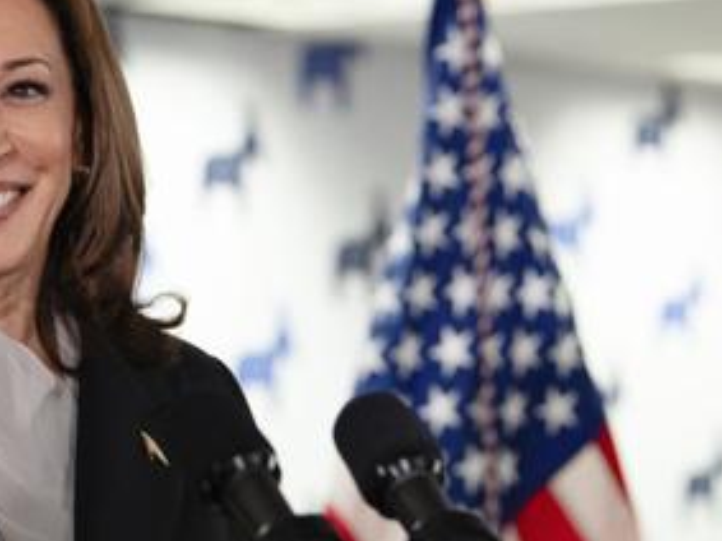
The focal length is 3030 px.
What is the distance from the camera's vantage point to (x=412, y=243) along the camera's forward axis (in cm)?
397

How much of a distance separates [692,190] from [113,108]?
8228 millimetres

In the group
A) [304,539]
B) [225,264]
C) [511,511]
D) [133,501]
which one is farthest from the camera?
[225,264]

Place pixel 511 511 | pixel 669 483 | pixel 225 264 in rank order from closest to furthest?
pixel 511 511 → pixel 225 264 → pixel 669 483

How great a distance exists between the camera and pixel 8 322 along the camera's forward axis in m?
1.97

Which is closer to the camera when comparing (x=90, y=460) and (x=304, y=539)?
(x=304, y=539)

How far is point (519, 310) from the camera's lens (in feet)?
13.0

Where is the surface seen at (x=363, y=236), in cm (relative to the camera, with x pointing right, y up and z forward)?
(1, 10, 887)

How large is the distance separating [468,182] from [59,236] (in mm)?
2011

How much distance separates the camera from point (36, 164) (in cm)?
190

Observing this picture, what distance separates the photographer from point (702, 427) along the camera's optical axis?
1014 centimetres

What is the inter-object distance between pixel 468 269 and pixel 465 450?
0.24 meters

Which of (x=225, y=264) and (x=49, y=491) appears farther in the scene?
(x=225, y=264)

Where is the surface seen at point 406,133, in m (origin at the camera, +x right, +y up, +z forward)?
(0.14, 0.41, 9.08)

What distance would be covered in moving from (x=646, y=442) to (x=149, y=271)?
7.98 ft

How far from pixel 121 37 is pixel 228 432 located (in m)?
6.78

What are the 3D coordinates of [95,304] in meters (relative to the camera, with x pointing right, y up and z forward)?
(-0.18, -0.02, 2.01)

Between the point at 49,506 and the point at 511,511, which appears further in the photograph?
the point at 511,511

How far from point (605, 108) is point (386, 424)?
8295 mm

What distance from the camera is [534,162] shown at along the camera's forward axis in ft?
30.4

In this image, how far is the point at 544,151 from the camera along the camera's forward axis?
374 inches

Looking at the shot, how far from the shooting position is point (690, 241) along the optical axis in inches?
397

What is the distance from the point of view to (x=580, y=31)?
8.78 m
